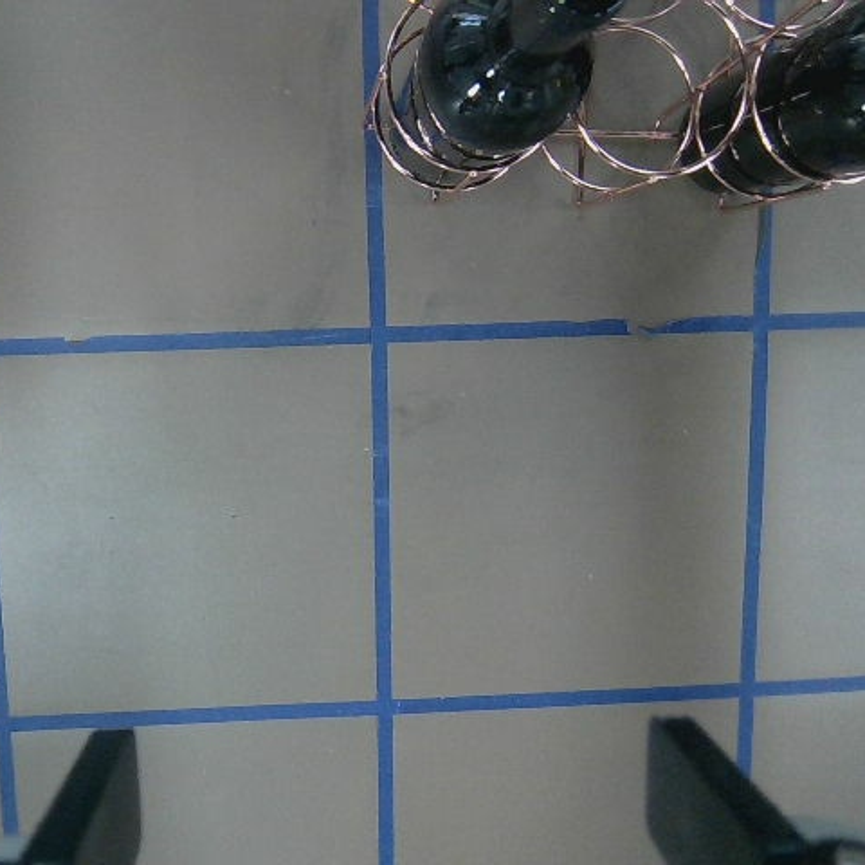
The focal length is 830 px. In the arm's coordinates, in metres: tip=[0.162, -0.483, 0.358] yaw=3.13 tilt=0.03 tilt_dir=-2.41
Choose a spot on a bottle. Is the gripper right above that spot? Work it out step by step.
Bottle: at (828, 81)
Going straight down, the gripper lands at: (332, 485)
Offset right in the image ≈ 0.212 m
Offset up in the image ≈ 0.191 m
Image right, in the arm's axes = (cos(yaw), sin(yaw)) = (cos(3.13), sin(3.13)) = (-1.000, 0.012)
Image up, in the arm's axes = (-sin(yaw), cos(yaw)) = (-0.012, -1.000)
Move = offset right · image right + offset up · image up = 0.212 · (-1.000, 0.012) + 0.191 · (-0.012, -1.000) = (-0.214, -0.188) m
New position = tip + move = (0.162, -0.483) + (-0.214, -0.188) = (-0.052, -0.671) m
Length of the move = √((-0.214)² + (-0.188)²) = 0.285 m
Lined up (within 0.02 m)? 0.285 ≥ 0.02, so no
